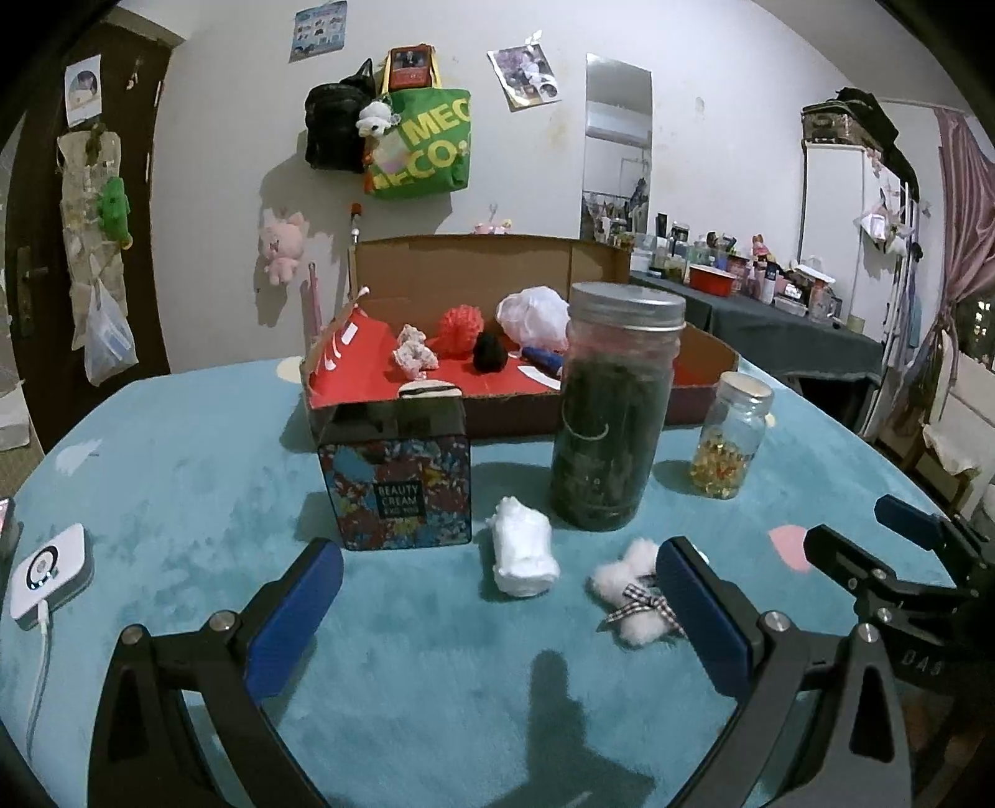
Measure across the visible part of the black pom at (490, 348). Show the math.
True span ≈ 4.1 cm
Endpoints: (490, 332), (490, 372)
Apparent span = 372 - 332 = 40 px
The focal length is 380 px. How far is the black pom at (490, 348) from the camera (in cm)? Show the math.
Depth = focal length · true span / apparent span = 380 · 4.1 / 40 = 38.9 cm
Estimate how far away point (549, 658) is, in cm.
13.5
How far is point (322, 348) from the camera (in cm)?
27.6
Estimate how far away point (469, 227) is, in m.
1.205
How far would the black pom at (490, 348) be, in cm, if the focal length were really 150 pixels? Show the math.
Depth = focal length · true span / apparent span = 150 · 4.1 / 40 = 15.4 cm
